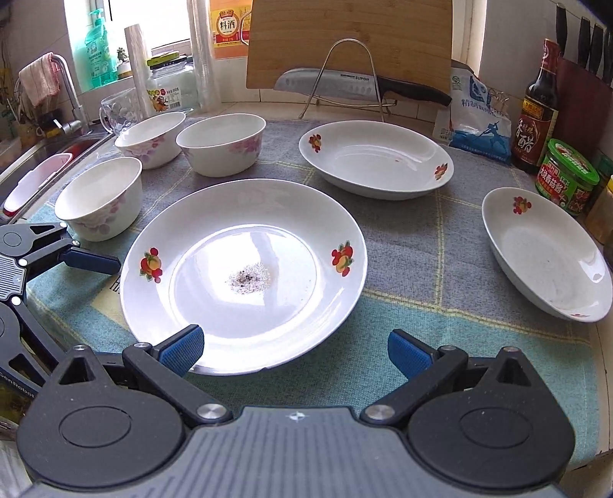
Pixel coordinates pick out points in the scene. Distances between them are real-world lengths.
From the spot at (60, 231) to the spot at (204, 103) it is 44 centimetres.
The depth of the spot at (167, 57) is 42 centimetres.
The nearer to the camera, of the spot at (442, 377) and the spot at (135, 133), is the spot at (442, 377).
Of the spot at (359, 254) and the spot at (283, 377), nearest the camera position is the spot at (283, 377).
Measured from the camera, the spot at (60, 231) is 19 centimetres away.
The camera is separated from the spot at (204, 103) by 51 centimetres.
